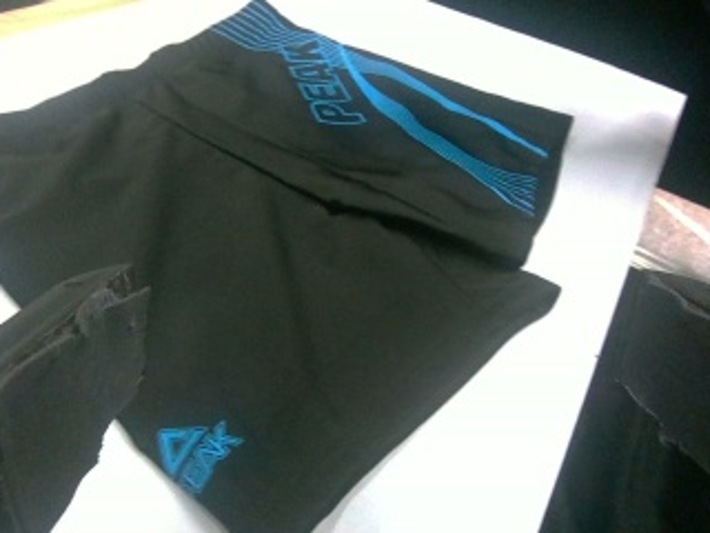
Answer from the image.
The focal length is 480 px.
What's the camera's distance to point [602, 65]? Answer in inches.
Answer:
Somewhere near 21 inches.
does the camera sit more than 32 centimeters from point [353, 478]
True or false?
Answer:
False.
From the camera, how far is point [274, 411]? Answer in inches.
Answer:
About 8 inches from the camera.
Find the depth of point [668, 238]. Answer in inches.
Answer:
Depth: 53 inches.
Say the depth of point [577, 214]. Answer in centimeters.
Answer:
Looks like 34 centimeters.
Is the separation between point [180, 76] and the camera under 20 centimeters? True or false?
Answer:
False.
